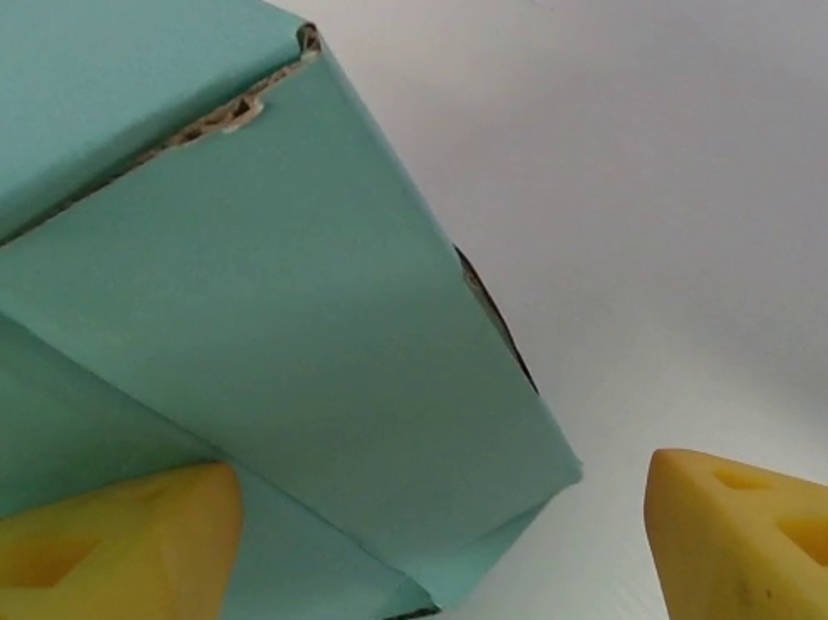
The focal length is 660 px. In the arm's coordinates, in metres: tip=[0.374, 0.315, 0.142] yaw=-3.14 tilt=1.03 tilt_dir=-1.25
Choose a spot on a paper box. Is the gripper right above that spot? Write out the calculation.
Paper box: at (170, 255)
Spot straight below the gripper: (630, 535)
Error right in the image ≈ -0.006 m
Error up in the image ≈ 0.018 m
Image right, in the arm's axes = (cos(yaw), sin(yaw)) = (cos(-3.14), sin(-3.14)) = (-1.000, -0.002)
Image up, in the arm's axes = (-sin(yaw), cos(yaw)) = (0.002, -1.000)
Move = error right × image right + error up × image up = -0.006 × (-1.000, -0.002) + 0.018 × (0.002, -1.000) = (0.006, -0.018) m
New position = tip + move = (0.374, 0.315) + (0.006, -0.018) = (0.380, 0.297) m
Distance to move = √(0.006² + (-0.018)²) = 0.019 m
Lined up (within 0.02 m)? 0.019 < 0.02, so yes
